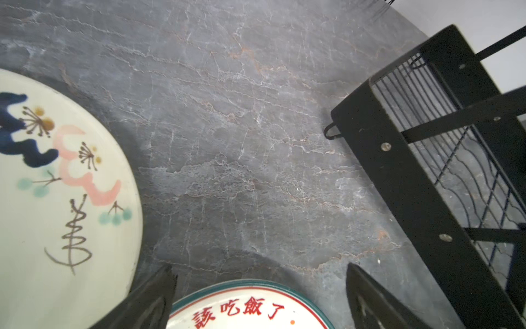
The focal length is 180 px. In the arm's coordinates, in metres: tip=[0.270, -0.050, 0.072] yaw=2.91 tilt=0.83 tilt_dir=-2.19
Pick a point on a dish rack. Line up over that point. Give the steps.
Dish rack: pixel (433, 133)
Spot straight below the gripper: (231, 252)
Error right in the image ≈ 0.135 m
Error up in the image ≈ 0.084 m
Image right, in the arm's axes = (cos(yaw), sin(yaw)) = (cos(2.91), sin(2.91)) = (-0.973, 0.230)
Image up, in the arm's axes = (-sin(yaw), cos(yaw)) = (-0.230, -0.973)
Move = error right × image right + error up × image up = 0.135 × (-0.973, 0.230) + 0.084 × (-0.230, -0.973) = (-0.151, -0.051) m
Target = tip + move = (0.270, -0.050) + (-0.151, -0.051) = (0.119, -0.101) m
Distance to move = √((-0.151)² + (-0.051)²) = 0.159 m
Lined up to begin with (within 0.02 m)? 0.159 ≥ 0.02, so no
